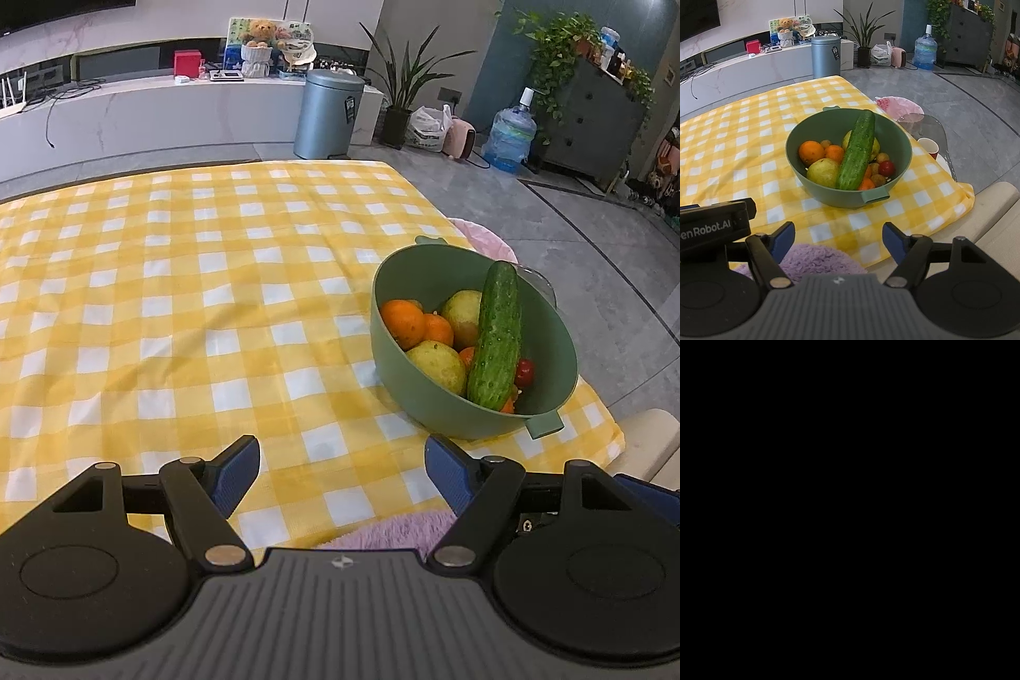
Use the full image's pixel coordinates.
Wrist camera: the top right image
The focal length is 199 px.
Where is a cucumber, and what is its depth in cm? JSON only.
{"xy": [858, 150], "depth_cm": 27.9}
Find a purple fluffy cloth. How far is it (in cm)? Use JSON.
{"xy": [815, 260], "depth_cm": 18.6}
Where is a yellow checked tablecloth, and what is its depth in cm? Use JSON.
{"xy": [736, 148], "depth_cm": 41.1}
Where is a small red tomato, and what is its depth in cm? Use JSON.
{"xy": [887, 167], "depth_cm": 32.5}
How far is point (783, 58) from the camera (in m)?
1.449
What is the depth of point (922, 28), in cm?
183.4
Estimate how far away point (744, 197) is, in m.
0.327
